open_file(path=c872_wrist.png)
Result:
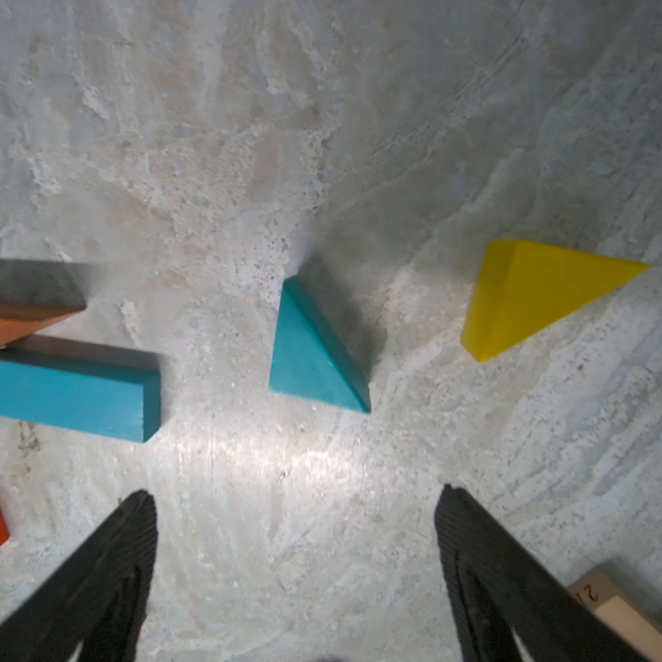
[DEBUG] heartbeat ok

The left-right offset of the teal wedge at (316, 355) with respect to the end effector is 1.0cm to the right.
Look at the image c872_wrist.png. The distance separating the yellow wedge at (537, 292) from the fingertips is 10.4cm.
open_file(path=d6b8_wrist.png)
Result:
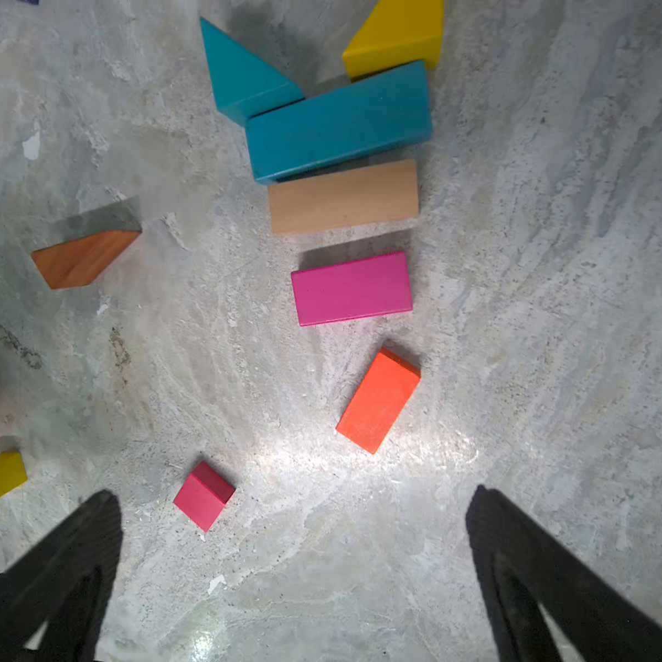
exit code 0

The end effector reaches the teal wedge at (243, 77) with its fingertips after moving 2.4cm to the left, 10.8cm up and 14.7cm forward.
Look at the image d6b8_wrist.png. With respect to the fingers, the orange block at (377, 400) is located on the right.
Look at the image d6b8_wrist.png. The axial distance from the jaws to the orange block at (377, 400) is 10.1cm.
